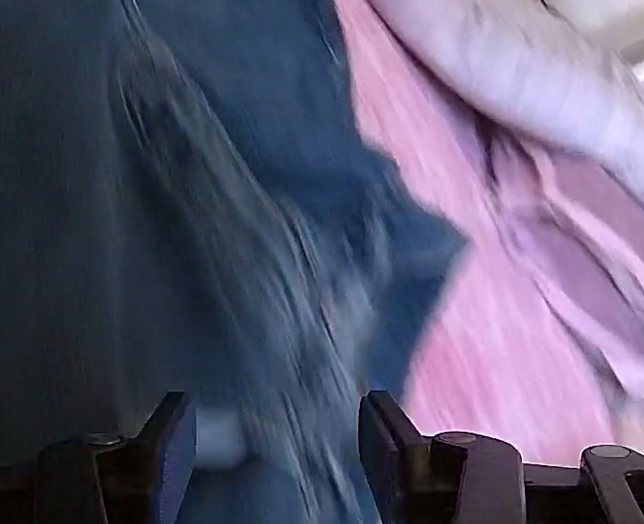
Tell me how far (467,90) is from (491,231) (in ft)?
0.658

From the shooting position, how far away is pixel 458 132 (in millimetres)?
927

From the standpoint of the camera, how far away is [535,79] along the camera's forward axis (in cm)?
89.3

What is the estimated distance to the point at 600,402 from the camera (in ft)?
3.292

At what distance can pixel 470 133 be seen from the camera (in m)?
0.983

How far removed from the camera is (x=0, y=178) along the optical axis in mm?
160

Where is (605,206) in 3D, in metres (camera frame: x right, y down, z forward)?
(0.397, -0.075, 0.919)

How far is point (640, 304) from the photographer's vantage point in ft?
3.087

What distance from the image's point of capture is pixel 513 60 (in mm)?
881

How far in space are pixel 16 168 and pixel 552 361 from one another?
0.766m

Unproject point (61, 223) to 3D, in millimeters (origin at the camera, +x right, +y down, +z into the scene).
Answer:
(-68, -10, 172)

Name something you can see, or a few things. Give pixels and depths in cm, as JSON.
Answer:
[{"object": "mauve cloth", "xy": [608, 277], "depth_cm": 93.3}]

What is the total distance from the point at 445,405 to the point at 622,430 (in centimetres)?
71.8

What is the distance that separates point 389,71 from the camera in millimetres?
741
